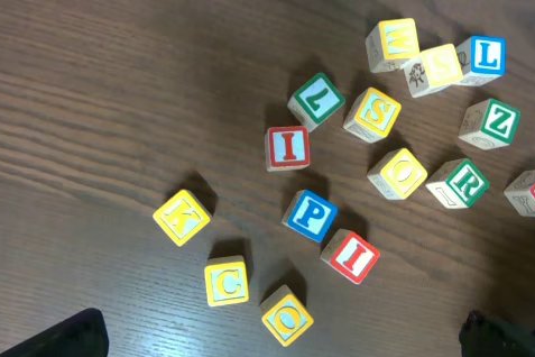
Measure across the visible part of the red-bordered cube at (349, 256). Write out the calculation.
True span ≈ 3.0 cm
Edges: (339, 270), (362, 239)
Span in the image = √((362 − 339)² + (270 − 239)²) = 39 px
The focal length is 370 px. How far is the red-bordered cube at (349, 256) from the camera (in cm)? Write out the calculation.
Distance from the camera = focal length × true span ÷ span in the image = 370 × 3.0 ÷ 39 = 28.5 cm
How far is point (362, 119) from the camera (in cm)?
27.8
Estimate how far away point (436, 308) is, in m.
0.32
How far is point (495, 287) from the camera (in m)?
0.32
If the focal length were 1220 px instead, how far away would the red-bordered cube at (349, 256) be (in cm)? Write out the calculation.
Distance from the camera = focal length × true span ÷ span in the image = 1220 × 3.0 ÷ 39 = 93.8 cm
